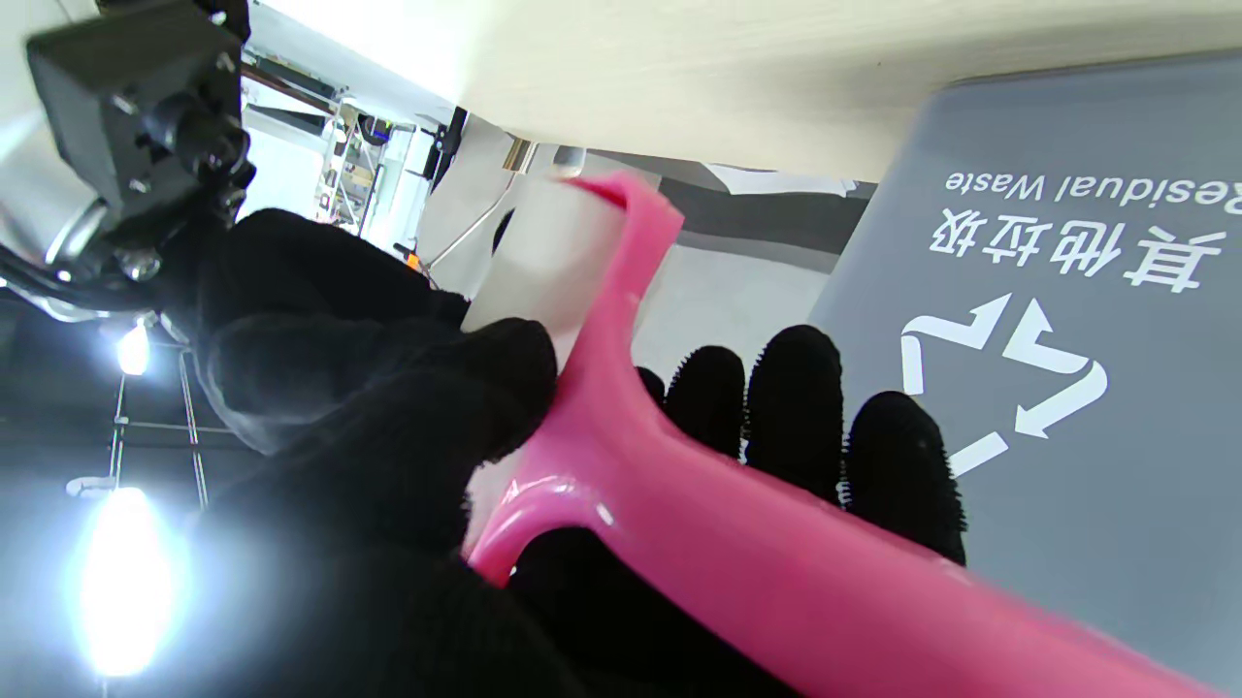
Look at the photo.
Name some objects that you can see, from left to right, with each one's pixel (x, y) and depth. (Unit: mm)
1. bright ceiling light: [127, 588], 2649 mm
2. grey trash bin: [1051, 264], 203 mm

